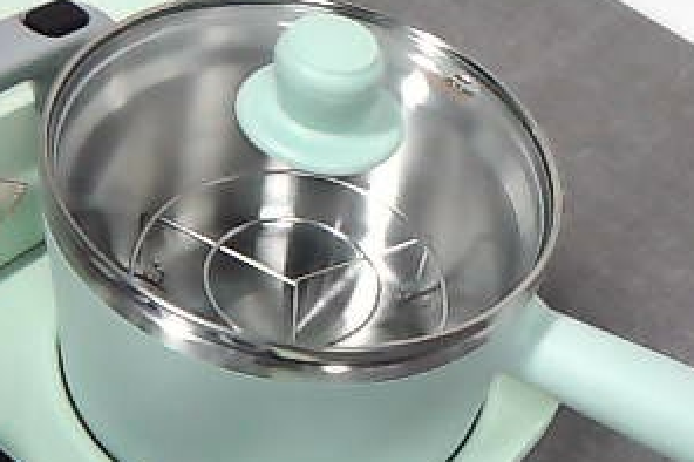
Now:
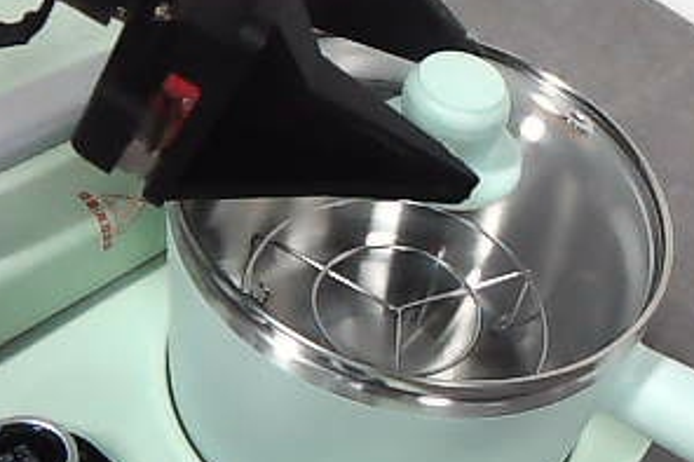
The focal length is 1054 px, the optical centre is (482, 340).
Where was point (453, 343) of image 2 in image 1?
[355, 312]
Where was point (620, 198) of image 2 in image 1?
[508, 156]
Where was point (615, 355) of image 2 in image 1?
[507, 313]
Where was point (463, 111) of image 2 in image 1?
[335, 74]
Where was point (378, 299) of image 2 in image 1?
[276, 272]
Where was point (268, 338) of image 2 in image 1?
[154, 318]
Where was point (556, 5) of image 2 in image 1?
out of view
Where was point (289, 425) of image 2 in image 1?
[180, 402]
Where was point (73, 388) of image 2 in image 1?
out of view
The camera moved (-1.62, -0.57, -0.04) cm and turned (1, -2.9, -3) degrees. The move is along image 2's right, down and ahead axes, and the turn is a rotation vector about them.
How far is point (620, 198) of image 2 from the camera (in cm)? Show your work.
In image 1: (508, 156)
Lens distortion: small
With the camera's turn undone = (508, 156) rotated by (-1, 2.9, 3) degrees = (570, 177)
Disparity in x = 570 - 620 = -50 px
Pixels from centre = 570 - 482 = 88 px
Depth = (focal length * move right - pixels from centre * move ahead) / disparity = (1054 * (-1.62) - 88 * (-0.04)) / (-50) = (-1707.48 - (-3.52)) / (-50) = -1703.96 / (-50) = 34.1 cm
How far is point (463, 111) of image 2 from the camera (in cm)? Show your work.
In image 1: (335, 74)
Lens distortion: small
With the camera's turn undone = (335, 74) rotated by (-1, 2.9, 3) degrees = (403, 89)
Disparity in x = 403 - 463 = -60 px
Pixels from centre = 403 - 482 = -79 px
Depth = (focal length * move right - pixels from centre * move ahead) / disparity = (1054 * (-1.62) - (-79) * (-0.04)) / (-60) = (-1707.48 - 3.16) / (-60) = -1710.64 / (-60) = 28.5 cm
